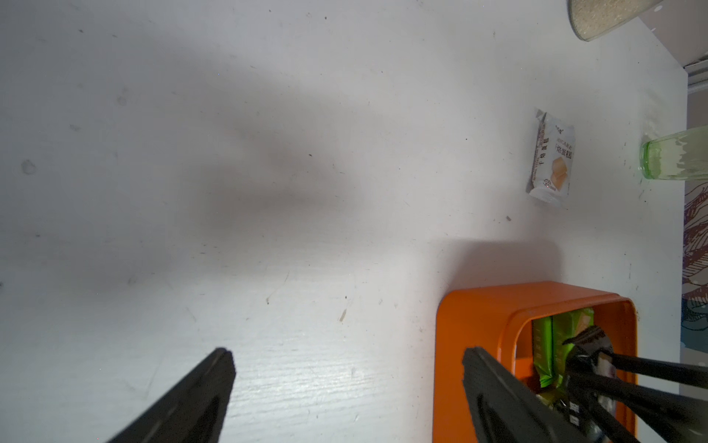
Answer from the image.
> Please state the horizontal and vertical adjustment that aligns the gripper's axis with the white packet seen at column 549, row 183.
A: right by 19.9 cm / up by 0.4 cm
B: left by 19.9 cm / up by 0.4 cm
A
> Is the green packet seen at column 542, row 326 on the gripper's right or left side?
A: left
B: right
B
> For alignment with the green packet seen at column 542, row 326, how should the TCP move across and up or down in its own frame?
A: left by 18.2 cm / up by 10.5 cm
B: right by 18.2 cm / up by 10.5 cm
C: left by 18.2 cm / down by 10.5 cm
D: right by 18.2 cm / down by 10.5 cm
D
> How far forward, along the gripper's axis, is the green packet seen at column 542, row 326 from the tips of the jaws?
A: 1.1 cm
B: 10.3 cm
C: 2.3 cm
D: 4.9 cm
B
